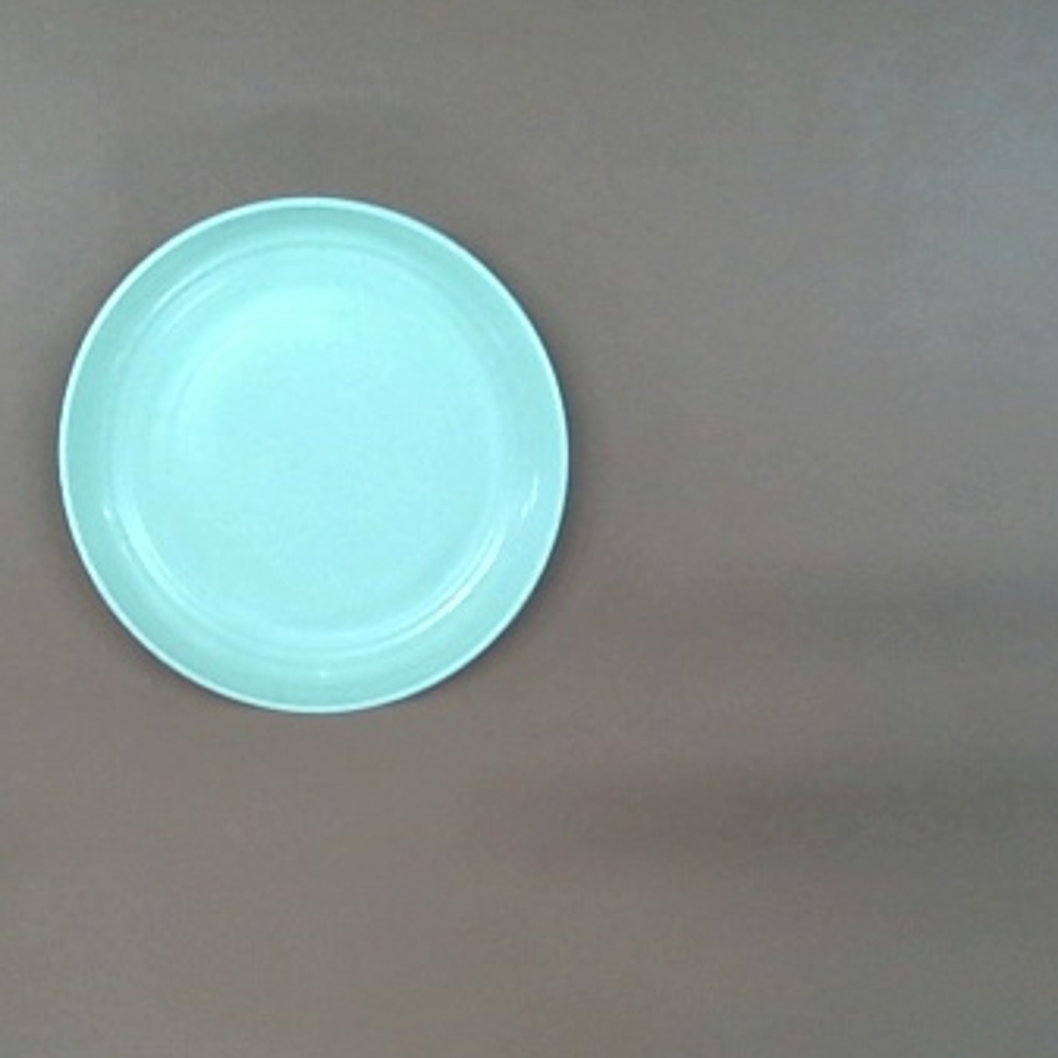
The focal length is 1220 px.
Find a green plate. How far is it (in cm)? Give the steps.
Position in the image: (315, 453)
Opposite edges: (313, 199), (313, 714)
Size in pixels = 714 - 199 = 515 px
Physical size ≈ 19.9 cm
Depth = focal length × physical size / size in pixels = 1220 × 19.9 / 515 = 47.1 cm
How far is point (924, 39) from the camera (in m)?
0.450
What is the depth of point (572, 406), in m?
0.489
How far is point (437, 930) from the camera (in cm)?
55.3
